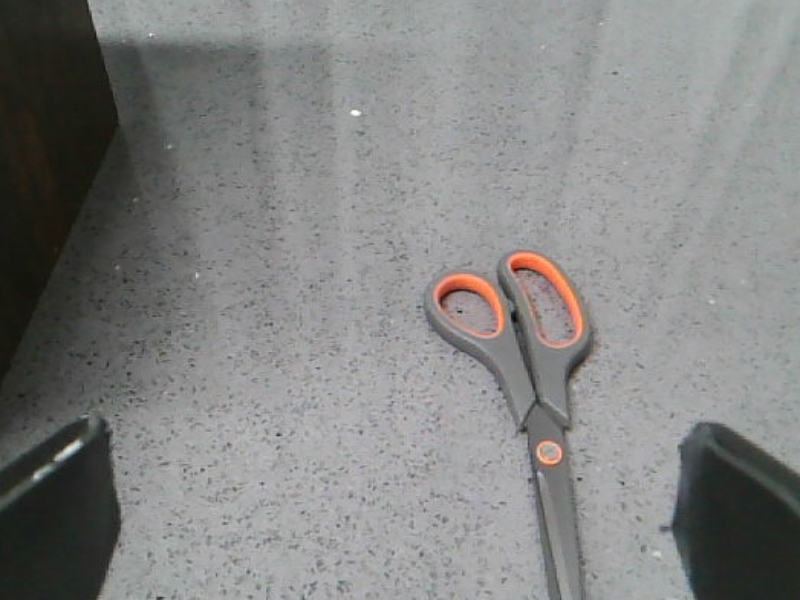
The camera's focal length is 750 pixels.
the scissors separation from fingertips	23.4 cm
